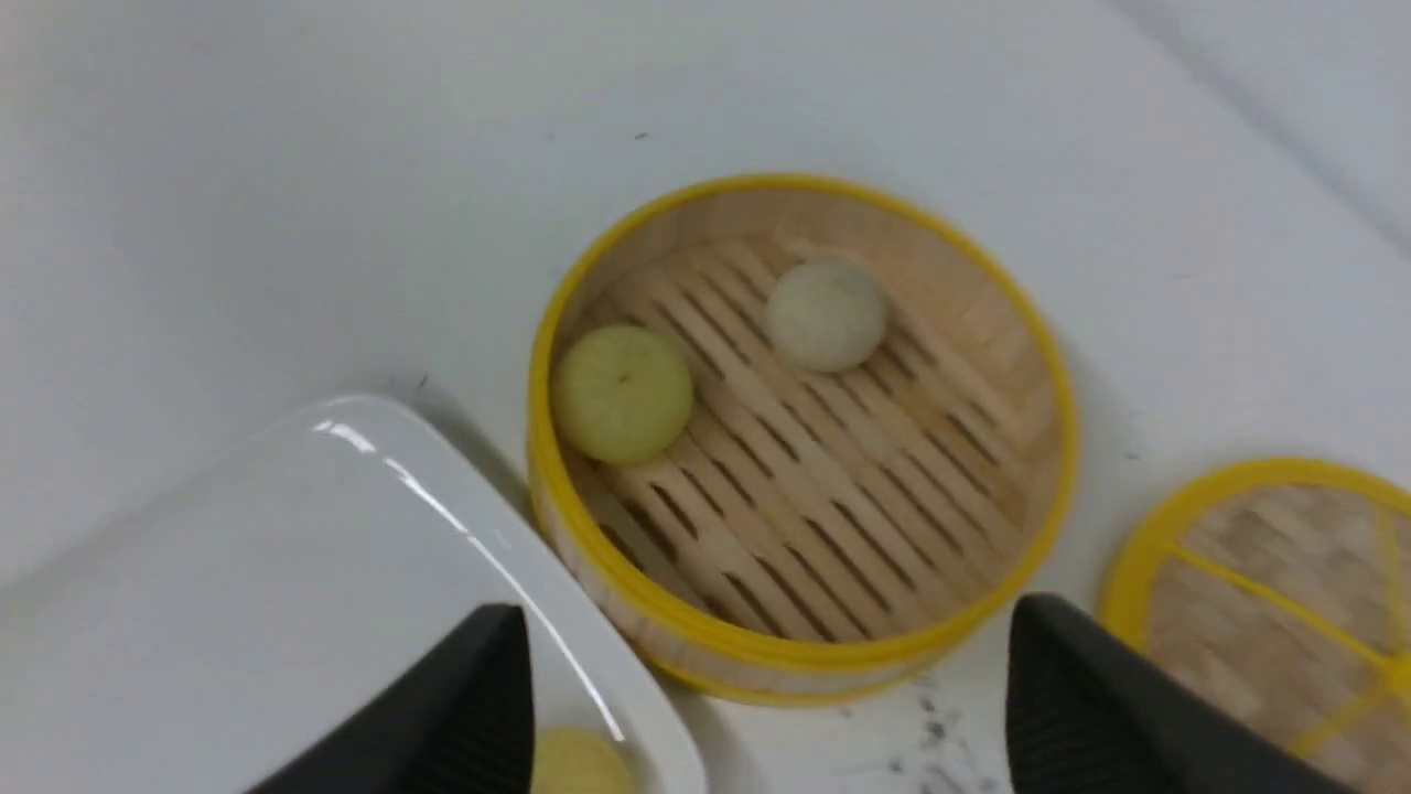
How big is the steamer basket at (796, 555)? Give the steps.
Physical span ≈ 21.4 cm
Edge pixels: (621, 221), (964, 635)
Span in the image = √((964 − 621)² + (635 − 221)²) = 538 px
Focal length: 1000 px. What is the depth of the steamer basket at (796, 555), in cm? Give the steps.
Depth = focal length × physical span / span in the image = 1000 × 21.4 / 538 = 39.8 cm
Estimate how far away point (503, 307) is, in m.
0.465
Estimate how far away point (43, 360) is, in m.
0.421
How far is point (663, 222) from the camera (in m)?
0.435
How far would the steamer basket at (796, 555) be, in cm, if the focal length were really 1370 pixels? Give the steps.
Depth = focal length × physical span / span in the image = 1370 × 21.4 / 538 = 54.5 cm
